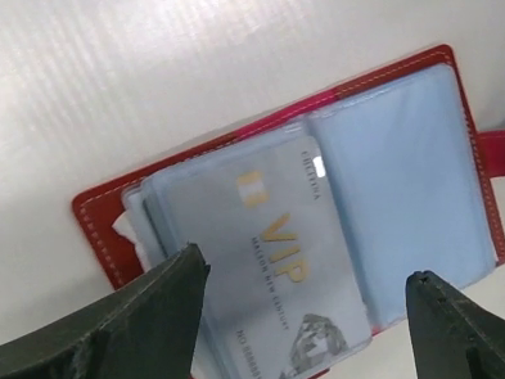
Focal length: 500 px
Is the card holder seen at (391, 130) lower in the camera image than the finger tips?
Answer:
no
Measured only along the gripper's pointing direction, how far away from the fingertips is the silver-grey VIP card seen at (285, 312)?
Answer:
roughly 1.3 cm
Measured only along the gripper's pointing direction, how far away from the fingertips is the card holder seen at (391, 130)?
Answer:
roughly 7.1 cm
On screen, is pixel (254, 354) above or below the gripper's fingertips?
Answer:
below
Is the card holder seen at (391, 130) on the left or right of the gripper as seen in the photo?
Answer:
right
